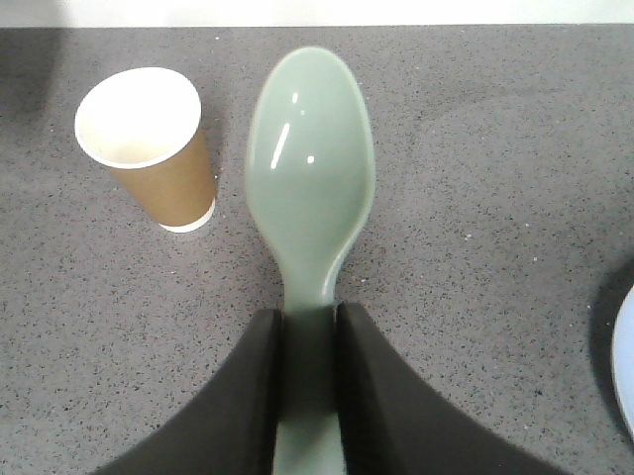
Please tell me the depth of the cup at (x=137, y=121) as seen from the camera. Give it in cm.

approx. 39.0 centimetres

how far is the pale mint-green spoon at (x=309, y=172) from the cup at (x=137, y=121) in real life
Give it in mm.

approx. 277 millimetres

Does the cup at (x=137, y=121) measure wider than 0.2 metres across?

no

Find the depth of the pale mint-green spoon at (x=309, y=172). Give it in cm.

approx. 15.7 centimetres

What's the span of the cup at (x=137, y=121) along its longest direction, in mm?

approx. 131 millimetres

